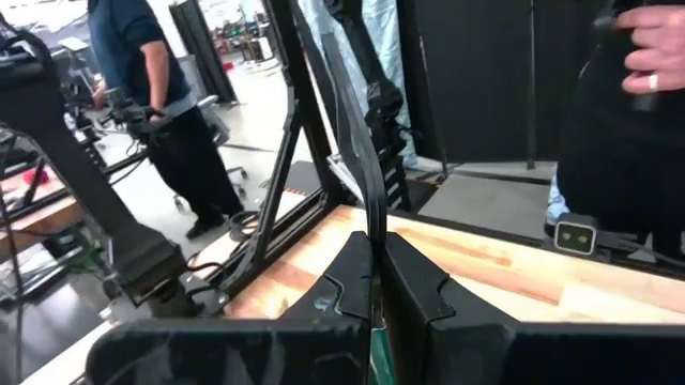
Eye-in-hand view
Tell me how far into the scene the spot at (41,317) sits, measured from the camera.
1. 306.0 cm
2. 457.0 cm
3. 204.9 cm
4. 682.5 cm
3
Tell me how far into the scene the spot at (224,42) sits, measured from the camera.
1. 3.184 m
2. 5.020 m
2
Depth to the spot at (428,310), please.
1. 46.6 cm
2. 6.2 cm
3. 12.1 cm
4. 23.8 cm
2
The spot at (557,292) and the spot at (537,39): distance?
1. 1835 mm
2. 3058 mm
1
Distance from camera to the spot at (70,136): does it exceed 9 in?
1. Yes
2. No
1
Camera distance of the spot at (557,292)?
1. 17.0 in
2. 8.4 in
1
